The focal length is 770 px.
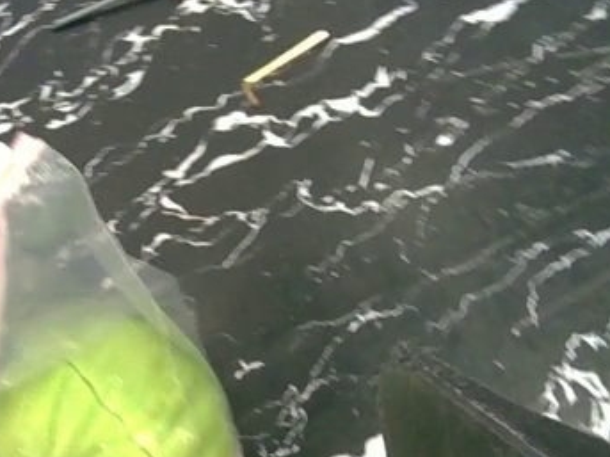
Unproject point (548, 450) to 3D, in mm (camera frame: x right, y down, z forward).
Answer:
(28, 27, 97)

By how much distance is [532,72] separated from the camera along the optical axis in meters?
0.445

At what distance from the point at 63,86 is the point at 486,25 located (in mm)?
285

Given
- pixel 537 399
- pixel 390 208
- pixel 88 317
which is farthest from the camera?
pixel 390 208

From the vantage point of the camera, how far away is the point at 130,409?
0.819 feet

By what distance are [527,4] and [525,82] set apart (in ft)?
0.171

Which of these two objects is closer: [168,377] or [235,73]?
[168,377]

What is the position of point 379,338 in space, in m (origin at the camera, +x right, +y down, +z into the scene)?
(0.036, 0.056, 0.402)

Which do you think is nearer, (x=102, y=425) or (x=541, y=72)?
(x=102, y=425)

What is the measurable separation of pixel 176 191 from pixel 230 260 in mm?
64

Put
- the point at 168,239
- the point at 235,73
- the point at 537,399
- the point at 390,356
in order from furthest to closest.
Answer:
1. the point at 235,73
2. the point at 168,239
3. the point at 390,356
4. the point at 537,399

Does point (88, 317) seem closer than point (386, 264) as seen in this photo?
Yes

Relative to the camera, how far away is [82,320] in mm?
243

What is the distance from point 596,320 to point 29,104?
1.297ft

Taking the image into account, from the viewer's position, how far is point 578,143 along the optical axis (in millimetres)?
421

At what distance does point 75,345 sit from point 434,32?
0.312 metres

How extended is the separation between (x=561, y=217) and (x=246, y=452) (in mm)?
195

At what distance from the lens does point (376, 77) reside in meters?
0.471

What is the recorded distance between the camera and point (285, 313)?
0.421 meters

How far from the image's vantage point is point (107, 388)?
24.9cm

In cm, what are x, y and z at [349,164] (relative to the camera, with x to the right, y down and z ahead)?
(2.3, -3.6, 45.0)

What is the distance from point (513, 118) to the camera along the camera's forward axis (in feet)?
1.432

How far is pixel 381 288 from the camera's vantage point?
0.414m
